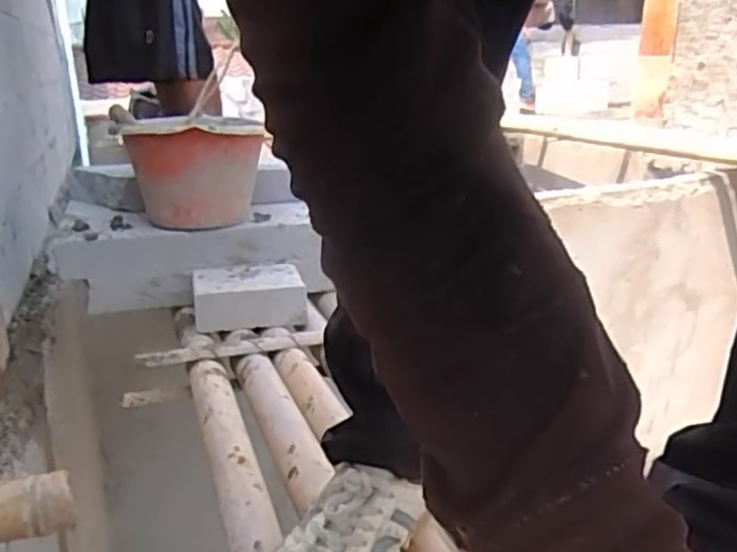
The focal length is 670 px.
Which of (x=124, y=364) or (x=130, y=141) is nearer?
(x=130, y=141)

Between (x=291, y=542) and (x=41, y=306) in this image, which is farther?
(x=41, y=306)

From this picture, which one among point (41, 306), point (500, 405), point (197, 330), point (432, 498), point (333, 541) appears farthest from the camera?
point (41, 306)

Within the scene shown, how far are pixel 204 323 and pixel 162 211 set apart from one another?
22.8 centimetres

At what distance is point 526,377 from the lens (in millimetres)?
205

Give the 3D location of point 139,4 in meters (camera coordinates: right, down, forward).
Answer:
(-0.553, -0.655, 1.629)

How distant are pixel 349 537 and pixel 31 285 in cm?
119.9

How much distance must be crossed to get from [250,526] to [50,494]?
0.687 ft

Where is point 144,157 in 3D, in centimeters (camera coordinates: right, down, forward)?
(-40.7, -21.5, 122.5)

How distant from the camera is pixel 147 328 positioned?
2.41 metres

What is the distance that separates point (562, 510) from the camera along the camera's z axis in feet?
0.62

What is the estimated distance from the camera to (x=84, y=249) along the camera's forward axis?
47.70 inches

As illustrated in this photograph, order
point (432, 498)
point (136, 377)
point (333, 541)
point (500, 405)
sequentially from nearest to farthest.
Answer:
point (500, 405)
point (432, 498)
point (333, 541)
point (136, 377)

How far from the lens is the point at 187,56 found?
1.65 metres

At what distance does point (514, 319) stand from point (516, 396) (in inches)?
1.00

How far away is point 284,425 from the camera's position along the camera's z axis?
885 mm

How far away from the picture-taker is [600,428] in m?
0.20

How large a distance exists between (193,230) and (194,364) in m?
0.30

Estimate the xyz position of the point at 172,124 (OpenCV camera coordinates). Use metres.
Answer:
(-0.351, -0.271, 1.208)

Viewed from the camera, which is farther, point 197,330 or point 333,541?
point 197,330

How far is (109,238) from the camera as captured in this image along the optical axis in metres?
1.24

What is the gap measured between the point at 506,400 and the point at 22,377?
110.3 cm

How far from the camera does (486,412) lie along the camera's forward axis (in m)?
0.21
